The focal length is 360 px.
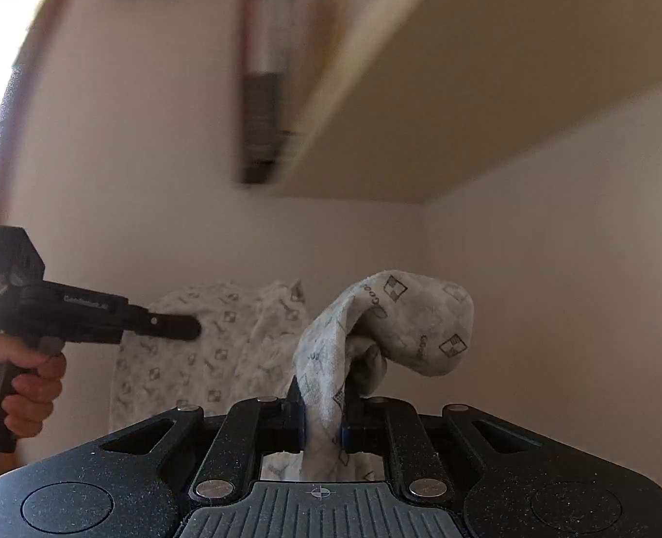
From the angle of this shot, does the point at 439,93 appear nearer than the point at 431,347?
No

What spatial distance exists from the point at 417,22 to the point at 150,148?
35.7cm

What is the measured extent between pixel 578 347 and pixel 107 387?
490 millimetres

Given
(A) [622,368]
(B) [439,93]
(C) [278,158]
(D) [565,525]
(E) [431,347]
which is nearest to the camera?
(D) [565,525]

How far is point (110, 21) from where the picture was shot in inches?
16.10

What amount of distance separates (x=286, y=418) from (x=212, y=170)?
43.3cm

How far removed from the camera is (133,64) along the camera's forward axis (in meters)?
0.422

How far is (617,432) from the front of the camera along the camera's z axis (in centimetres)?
22.0

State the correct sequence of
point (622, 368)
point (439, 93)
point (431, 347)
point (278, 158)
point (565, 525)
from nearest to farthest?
point (565, 525) < point (431, 347) < point (622, 368) < point (439, 93) < point (278, 158)

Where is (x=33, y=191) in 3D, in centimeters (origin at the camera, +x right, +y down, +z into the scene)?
(-36.2, -10.6, 32.9)

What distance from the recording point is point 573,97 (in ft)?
0.846

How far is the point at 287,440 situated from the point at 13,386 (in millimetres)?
268

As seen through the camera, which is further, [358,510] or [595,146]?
[595,146]

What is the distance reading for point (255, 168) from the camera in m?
0.463

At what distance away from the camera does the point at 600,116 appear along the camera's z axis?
0.240m

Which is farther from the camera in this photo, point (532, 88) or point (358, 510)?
point (532, 88)

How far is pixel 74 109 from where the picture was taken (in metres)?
0.369

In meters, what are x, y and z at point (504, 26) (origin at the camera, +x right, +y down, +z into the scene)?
(0.135, -0.192, 0.213)

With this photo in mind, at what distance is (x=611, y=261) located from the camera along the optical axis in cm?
24.3

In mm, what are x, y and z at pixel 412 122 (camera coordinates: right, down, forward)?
(89, -162, 371)

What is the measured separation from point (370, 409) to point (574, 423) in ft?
0.952

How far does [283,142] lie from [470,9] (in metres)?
0.265

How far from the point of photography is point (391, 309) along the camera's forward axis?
0.107 metres
